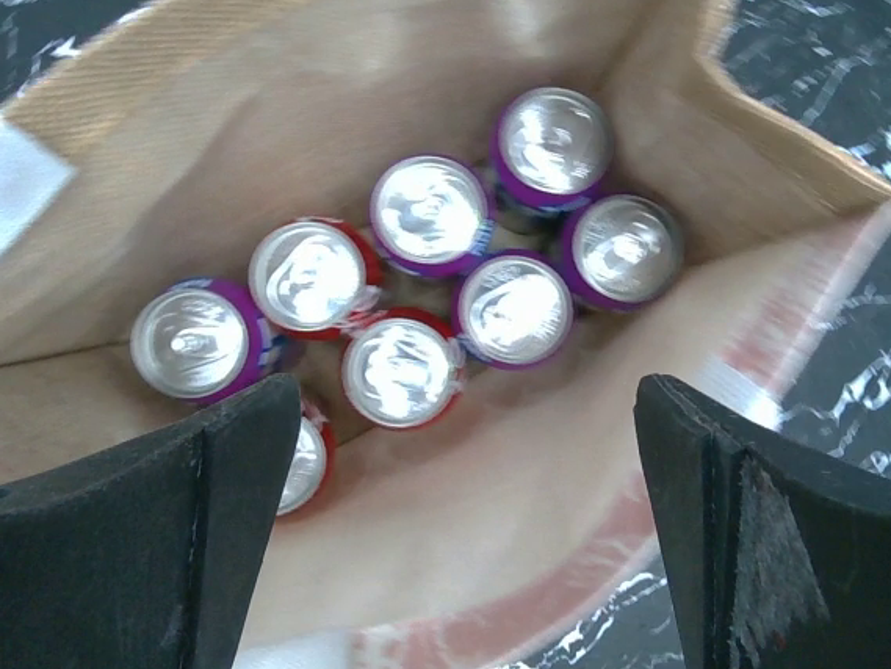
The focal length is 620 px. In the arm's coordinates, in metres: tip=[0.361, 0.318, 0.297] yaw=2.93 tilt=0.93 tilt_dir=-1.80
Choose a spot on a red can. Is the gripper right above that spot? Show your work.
Red can: at (315, 274)
Spot straight below the gripper: (467, 365)
Gap right in the picture: about -0.076 m
Gap up in the picture: about 0.045 m
Picture right, in the arm's axes = (cos(yaw), sin(yaw)) = (cos(2.93), sin(2.93)) = (-0.978, 0.210)
Picture up, in the arm's axes = (-sin(yaw), cos(yaw)) = (-0.210, -0.978)
Move = gap right * picture right + gap up * picture up = -0.076 * (-0.978, 0.210) + 0.045 * (-0.210, -0.978) = (0.065, -0.060) m
New position = tip + move = (0.361, 0.318) + (0.065, -0.060) = (0.426, 0.258) m
Distance to move = sqrt(0.065^2 + (-0.060)^2) = 0.088 m
Lined up (within 0.02 m)? 0.088 >= 0.02, so no
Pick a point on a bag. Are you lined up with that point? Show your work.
Bag: at (252, 105)
Spot straight below the gripper: (467, 365)
Gap right in the picture: about -0.083 m
Gap up in the picture: about 0.101 m
Picture right, in the arm's axes = (cos(yaw), sin(yaw)) = (cos(2.93), sin(2.93)) = (-0.978, 0.210)
Picture up, in the arm's axes = (-sin(yaw), cos(yaw)) = (-0.210, -0.978)
Move = gap right * picture right + gap up * picture up = -0.083 * (-0.978, 0.210) + 0.101 * (-0.210, -0.978) = (0.060, -0.116) m
New position = tip + move = (0.361, 0.318) + (0.060, -0.116) = (0.421, 0.202) m
Distance to move = sqrt(0.060^2 + (-0.116)^2) = 0.131 m
Lined up (within 0.02 m)? 0.131 >= 0.02, so no
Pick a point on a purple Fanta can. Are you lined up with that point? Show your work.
Purple Fanta can: at (204, 342)
Spot straight below the gripper: (467, 365)
Gap right in the picture: about -0.130 m
Gap up in the picture: about 0.012 m
Picture right, in the arm's axes = (cos(yaw), sin(yaw)) = (cos(2.93), sin(2.93)) = (-0.978, 0.210)
Picture up, in the arm's axes = (-sin(yaw), cos(yaw)) = (-0.210, -0.978)
Move = gap right * picture right + gap up * picture up = -0.130 * (-0.978, 0.210) + 0.012 * (-0.210, -0.978) = (0.125, -0.039) m
New position = tip + move = (0.361, 0.318) + (0.125, -0.039) = (0.486, 0.279) m
Distance to move = sqrt(0.125^2 + (-0.039)^2) = 0.131 m
Lined up (within 0.02 m)? 0.131 >= 0.02, so no
